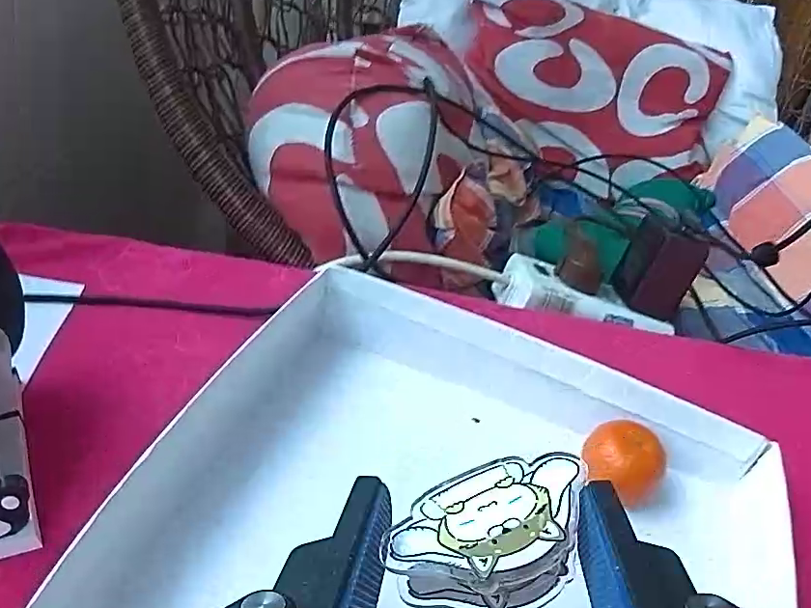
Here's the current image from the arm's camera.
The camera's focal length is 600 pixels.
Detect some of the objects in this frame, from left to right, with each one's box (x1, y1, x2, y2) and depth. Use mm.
- red patterned pillow: [248, 26, 477, 262], 357 mm
- white power strip: [491, 254, 675, 334], 383 mm
- orange fruit: [581, 420, 666, 507], 262 mm

